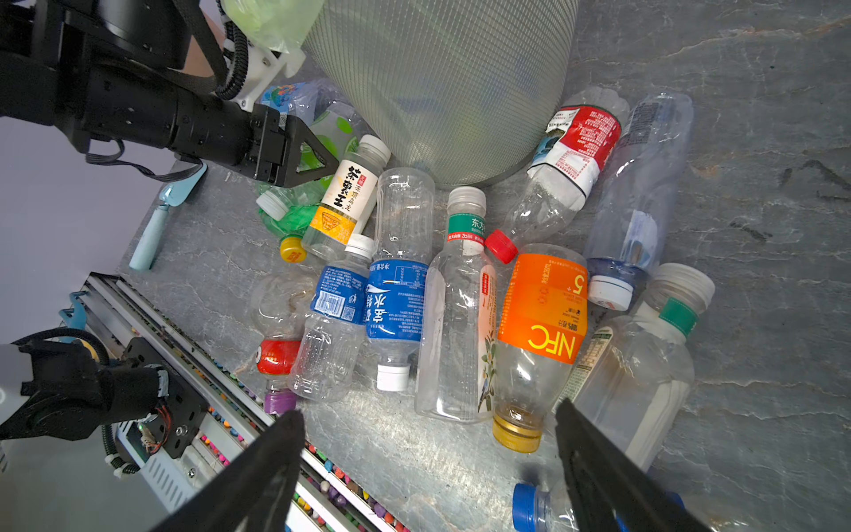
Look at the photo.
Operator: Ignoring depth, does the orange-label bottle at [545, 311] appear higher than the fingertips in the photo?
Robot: yes
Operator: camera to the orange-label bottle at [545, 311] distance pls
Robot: approximately 0.243 meters
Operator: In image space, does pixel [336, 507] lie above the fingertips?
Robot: no
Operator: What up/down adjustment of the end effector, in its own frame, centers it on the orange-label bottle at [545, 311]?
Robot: down 0.059 meters
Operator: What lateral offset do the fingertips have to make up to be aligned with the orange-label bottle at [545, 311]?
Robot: right 0.096 meters
